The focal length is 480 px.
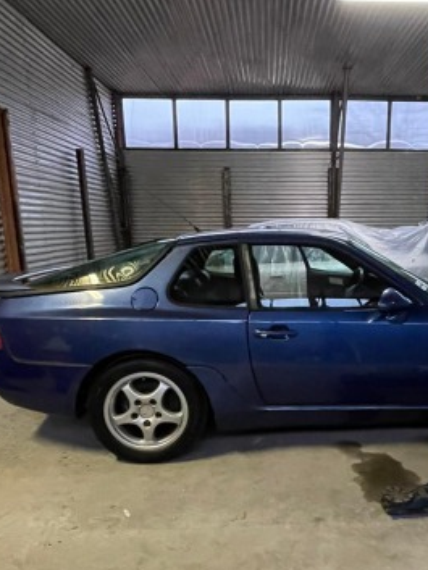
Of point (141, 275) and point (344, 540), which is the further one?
point (141, 275)

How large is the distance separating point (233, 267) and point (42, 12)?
5.76 m

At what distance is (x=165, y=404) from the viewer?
300cm

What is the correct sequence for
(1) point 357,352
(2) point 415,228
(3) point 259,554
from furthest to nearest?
1. (2) point 415,228
2. (1) point 357,352
3. (3) point 259,554

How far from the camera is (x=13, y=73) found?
700 cm

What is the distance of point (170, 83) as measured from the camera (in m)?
10.4

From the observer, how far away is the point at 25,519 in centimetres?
250

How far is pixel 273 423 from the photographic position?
9.60ft

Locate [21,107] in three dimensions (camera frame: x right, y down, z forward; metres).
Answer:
(-2.47, -2.30, 7.15)

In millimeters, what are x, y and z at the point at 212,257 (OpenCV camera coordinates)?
(18, -153, 3084)

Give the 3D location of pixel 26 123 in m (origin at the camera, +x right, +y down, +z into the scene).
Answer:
(-2.46, -2.14, 7.29)

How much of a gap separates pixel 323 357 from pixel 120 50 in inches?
290

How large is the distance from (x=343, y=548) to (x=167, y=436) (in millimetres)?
1340

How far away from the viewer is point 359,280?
2923mm

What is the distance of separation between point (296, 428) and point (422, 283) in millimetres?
1335

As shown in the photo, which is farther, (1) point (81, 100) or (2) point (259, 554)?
(1) point (81, 100)

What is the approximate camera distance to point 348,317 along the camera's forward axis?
2.79 meters

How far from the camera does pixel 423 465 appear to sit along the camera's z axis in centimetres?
265

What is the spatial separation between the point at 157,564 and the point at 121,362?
1236 millimetres

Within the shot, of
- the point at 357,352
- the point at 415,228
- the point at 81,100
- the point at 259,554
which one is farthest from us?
the point at 81,100

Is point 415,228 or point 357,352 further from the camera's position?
point 415,228

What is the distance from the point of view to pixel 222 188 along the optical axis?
1114 centimetres

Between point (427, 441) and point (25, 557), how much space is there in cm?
240
